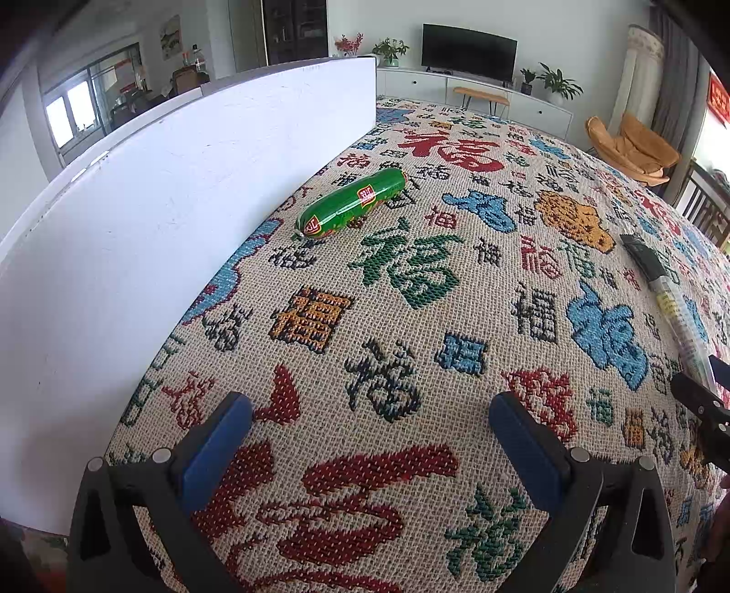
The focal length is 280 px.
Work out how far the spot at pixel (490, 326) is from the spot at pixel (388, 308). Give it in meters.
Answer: 0.055
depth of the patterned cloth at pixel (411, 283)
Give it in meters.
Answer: 0.156
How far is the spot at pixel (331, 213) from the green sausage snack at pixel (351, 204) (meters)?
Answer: 0.017
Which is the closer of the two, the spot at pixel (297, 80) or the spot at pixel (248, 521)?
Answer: spot at pixel (248, 521)
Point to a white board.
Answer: (160, 219)
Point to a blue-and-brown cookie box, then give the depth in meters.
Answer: Can't see any blue-and-brown cookie box.
